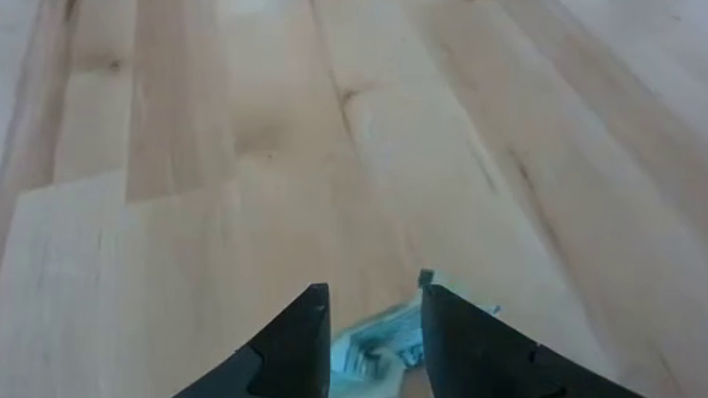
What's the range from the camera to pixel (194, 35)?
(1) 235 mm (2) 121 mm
(1)
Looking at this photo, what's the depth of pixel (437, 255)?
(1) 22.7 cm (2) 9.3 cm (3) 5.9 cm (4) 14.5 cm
(4)
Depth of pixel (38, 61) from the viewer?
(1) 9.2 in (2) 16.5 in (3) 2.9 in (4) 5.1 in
(1)
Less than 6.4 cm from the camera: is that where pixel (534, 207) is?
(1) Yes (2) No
(2)
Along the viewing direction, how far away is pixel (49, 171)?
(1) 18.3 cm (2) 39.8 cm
(1)
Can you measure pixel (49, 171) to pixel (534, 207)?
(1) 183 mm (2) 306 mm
(1)
